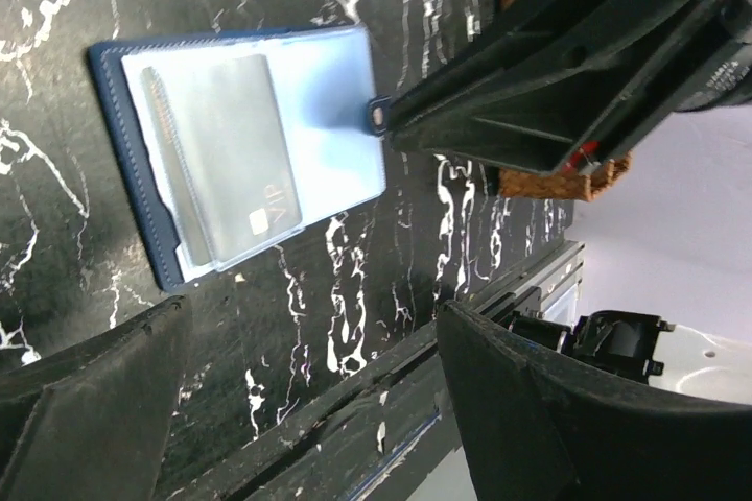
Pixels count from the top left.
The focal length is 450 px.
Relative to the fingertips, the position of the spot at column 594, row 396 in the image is lower.
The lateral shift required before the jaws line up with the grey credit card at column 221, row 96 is 4.0 centimeters to the left.
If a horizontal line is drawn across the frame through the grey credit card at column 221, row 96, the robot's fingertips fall below it.
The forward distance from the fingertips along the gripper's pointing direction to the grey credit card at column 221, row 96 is 9.7 centimeters.
